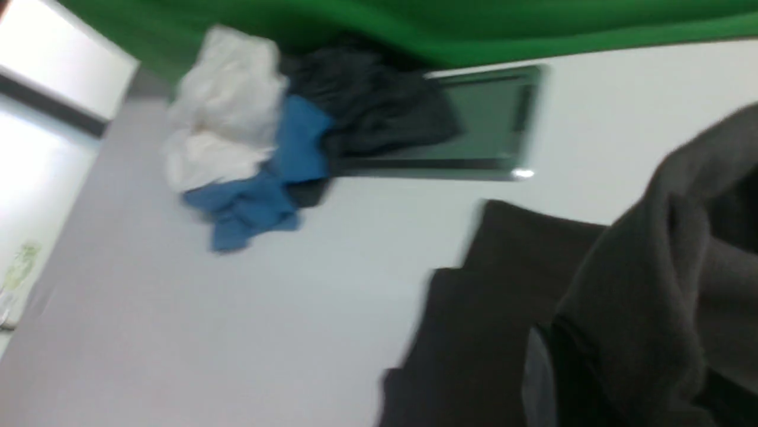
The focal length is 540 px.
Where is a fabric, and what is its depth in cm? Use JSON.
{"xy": [225, 108], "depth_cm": 62.4}
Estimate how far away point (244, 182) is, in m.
0.635
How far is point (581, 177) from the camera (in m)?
0.431
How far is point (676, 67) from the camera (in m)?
0.420
